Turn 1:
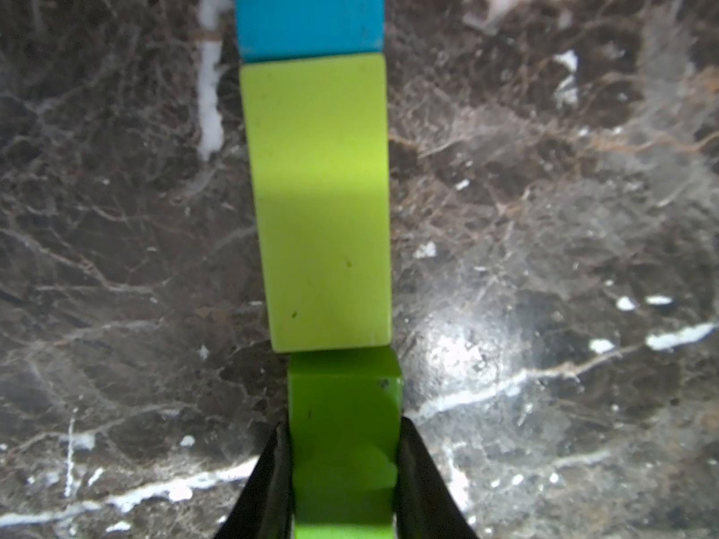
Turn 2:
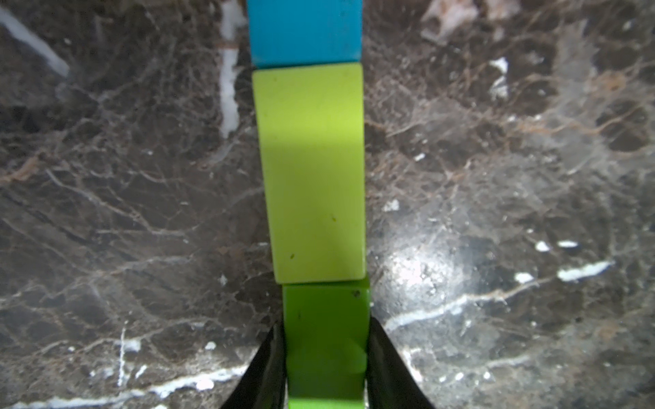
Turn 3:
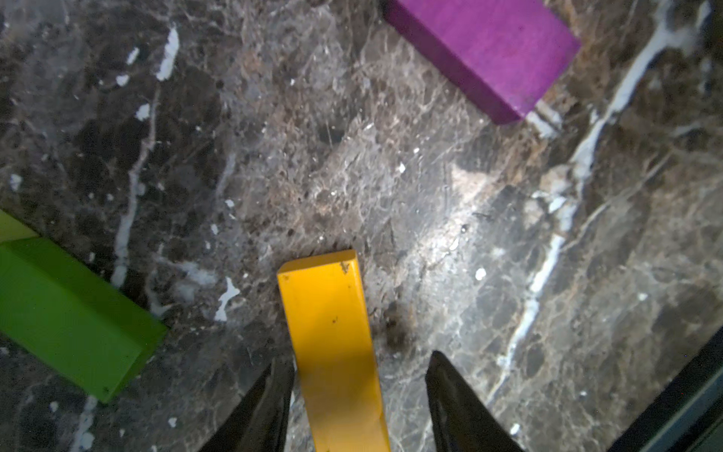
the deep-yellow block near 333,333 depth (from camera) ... 9.3 centimeters
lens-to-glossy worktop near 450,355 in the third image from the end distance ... 9.4 centimeters
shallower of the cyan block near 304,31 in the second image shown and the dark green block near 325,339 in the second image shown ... the cyan block
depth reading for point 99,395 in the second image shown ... 10.6 centimeters
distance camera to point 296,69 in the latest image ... 9.6 centimeters
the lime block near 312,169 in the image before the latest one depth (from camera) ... 6.7 centimeters
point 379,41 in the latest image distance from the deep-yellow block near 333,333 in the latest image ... 10.3 centimeters
